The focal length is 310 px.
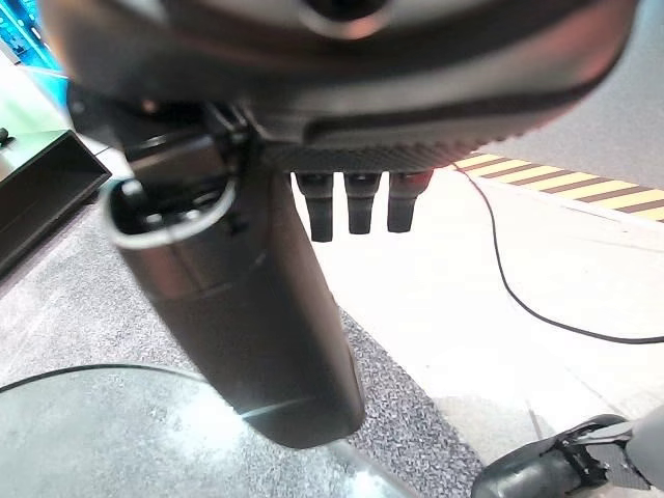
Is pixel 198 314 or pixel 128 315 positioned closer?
pixel 198 314

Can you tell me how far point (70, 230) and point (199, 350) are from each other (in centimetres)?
128.1

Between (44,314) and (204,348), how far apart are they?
1.05 m

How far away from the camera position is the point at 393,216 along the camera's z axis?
161mm

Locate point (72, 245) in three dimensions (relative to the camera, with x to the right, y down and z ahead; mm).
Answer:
(-819, -42, 993)

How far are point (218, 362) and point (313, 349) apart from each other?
0.091 ft

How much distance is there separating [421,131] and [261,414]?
0.327 ft

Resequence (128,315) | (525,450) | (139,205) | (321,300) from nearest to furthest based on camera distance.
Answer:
(139,205)
(321,300)
(525,450)
(128,315)

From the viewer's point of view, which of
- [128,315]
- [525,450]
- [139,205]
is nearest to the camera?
[139,205]

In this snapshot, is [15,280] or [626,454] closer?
[626,454]

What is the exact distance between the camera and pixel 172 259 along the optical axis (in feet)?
0.22

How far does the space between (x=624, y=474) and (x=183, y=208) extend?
1.455 ft

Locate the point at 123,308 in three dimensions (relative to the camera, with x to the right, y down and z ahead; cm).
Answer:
(-51.0, 12.3, 77.5)

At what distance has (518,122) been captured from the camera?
0.216 feet

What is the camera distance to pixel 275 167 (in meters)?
0.07

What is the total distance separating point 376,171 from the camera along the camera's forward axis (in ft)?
0.25

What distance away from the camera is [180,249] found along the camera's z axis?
0.06 metres

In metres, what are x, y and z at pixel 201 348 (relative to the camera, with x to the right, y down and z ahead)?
(-0.036, 0.025, 0.087)

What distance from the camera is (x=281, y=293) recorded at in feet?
0.27

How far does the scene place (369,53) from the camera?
54mm

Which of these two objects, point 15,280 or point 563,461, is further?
point 15,280

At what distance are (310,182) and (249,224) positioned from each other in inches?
2.89

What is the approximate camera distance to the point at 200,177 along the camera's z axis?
0.197 ft
